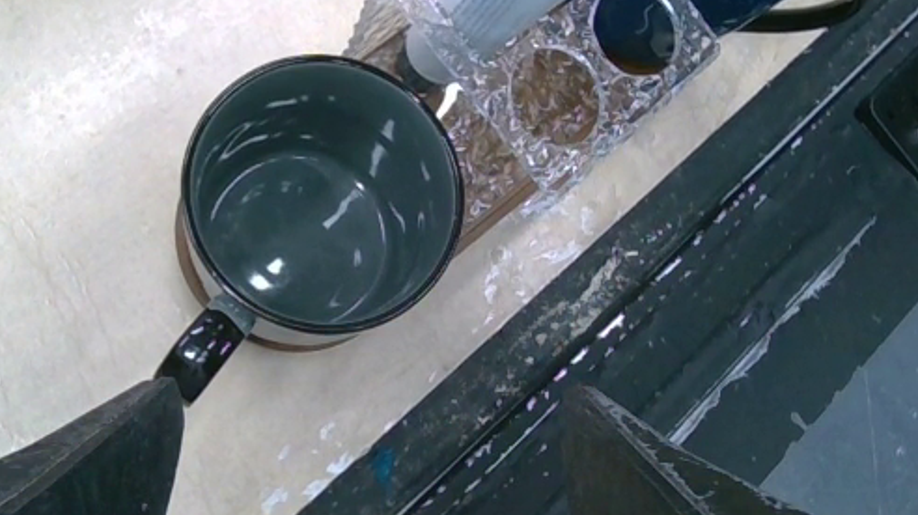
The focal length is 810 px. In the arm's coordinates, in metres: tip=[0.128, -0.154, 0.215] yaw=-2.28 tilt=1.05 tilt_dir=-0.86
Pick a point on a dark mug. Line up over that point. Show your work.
Dark mug: at (319, 174)
Spot straight below the gripper: (270, 410)
Error right in the picture ≈ 0.013 m
Error up in the picture ≈ 0.094 m
Picture right, in the arm's axes = (cos(yaw), sin(yaw)) = (cos(-2.28), sin(-2.28)) = (-0.651, -0.759)
Picture up, in the arm's axes = (-sin(yaw), cos(yaw)) = (0.759, -0.651)
Move = error right · picture right + error up · picture up = 0.013 · (-0.651, -0.759) + 0.094 · (0.759, -0.651) = (0.063, -0.071) m
Goal = tip + move = (0.128, -0.154) + (0.063, -0.071) = (0.191, -0.225) m
Distance to move = √(0.063² + (-0.071)²) = 0.095 m
Lined up to begin with (within 0.02 m)? 0.095 ≥ 0.02, so no
